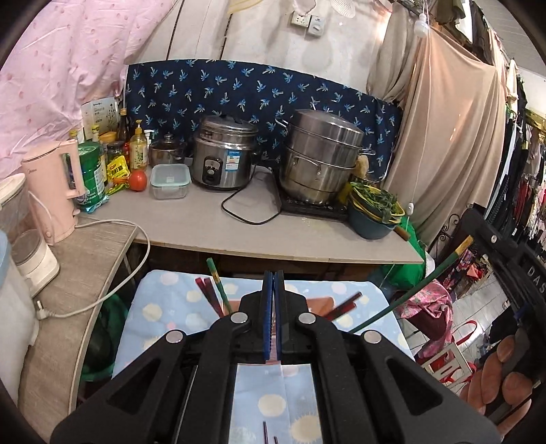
Is distance camera to the point at 382,203 smaller than 400 millimetres? (Y/N)
Answer:
N.
Tell which is farther away: the point at 133,310 or the point at 158,120. Answer in a sentence.
Answer:
The point at 158,120 is deeper.
Please report the distance between the lens and the point at 272,197. Answer in millimetres. Tell me briefly.
Answer:
About 848 millimetres.
What's nearer the camera in this picture, the point at 296,80 or the point at 140,251? Tell me briefly.
Answer:
The point at 140,251, by the look of it.
